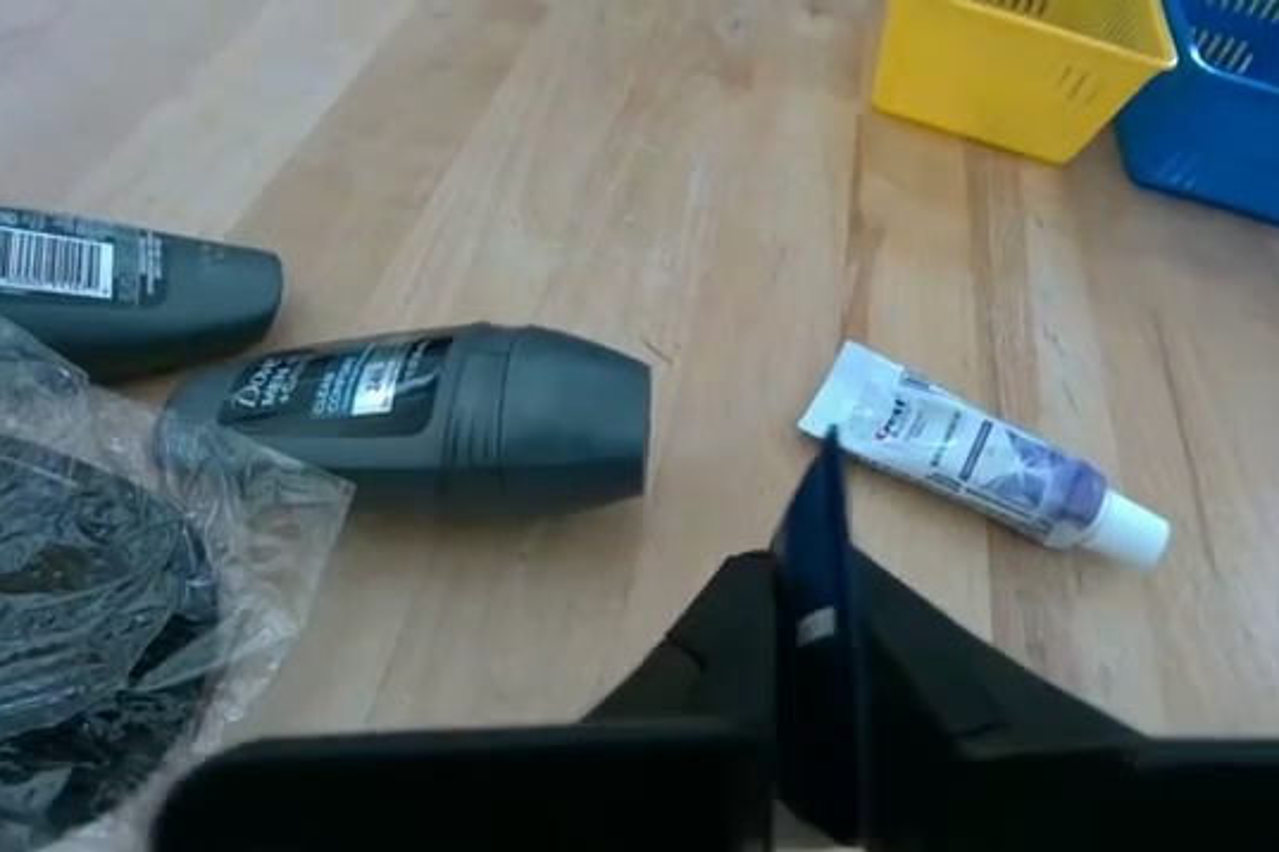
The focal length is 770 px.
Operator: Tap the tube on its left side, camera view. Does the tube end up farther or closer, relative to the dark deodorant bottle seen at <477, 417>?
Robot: farther
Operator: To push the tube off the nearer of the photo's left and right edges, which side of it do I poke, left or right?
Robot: left
